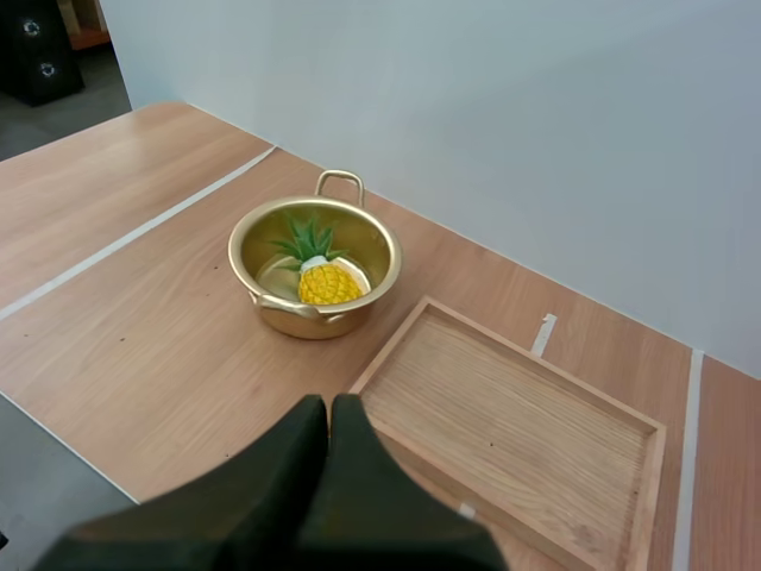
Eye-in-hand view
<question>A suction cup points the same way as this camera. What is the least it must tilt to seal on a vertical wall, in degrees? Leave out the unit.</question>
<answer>46</answer>
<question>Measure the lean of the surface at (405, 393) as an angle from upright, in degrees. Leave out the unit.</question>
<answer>90</answer>
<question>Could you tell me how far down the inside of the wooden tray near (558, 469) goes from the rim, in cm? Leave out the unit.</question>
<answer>1.5</answer>
